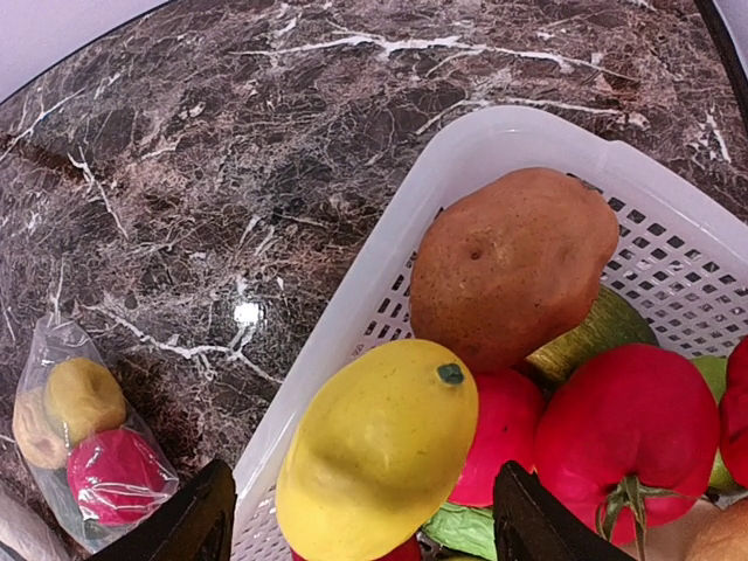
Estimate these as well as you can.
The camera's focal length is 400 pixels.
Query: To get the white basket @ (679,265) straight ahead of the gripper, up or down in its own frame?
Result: The gripper should go up.
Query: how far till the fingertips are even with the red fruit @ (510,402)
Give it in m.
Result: I'd say 0.057 metres.
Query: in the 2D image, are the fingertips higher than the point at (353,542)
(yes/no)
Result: Yes.
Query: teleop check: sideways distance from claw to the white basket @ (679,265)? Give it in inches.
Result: It comes to 5.5 inches to the right.
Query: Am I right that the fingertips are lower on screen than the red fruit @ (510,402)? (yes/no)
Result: Yes.
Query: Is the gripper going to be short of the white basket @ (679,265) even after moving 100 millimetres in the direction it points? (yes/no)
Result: no
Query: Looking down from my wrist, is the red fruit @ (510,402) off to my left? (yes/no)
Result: no
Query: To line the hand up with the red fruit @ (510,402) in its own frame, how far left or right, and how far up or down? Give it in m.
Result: You'd move 0.061 metres to the right and 0.026 metres down.
